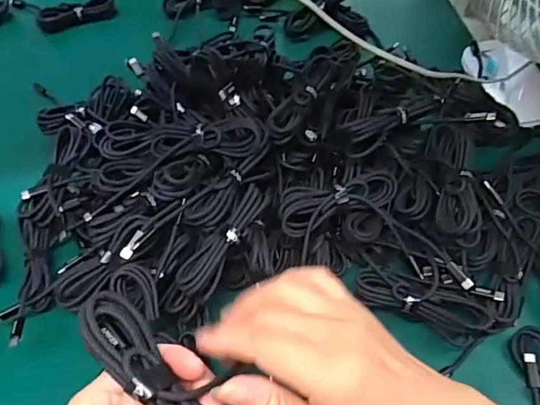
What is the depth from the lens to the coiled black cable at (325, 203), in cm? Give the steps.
Opposite edges: (280, 215), (396, 191)
Actual span across the line of sight ≈ 10.6 cm
Apparent span = √((396 - 280)² + (215 - 191)²) = 118 px
Focal length ≈ 470 px
Depth = focal length · actual span / apparent span = 470 · 10.6 / 118 = 42.2 cm
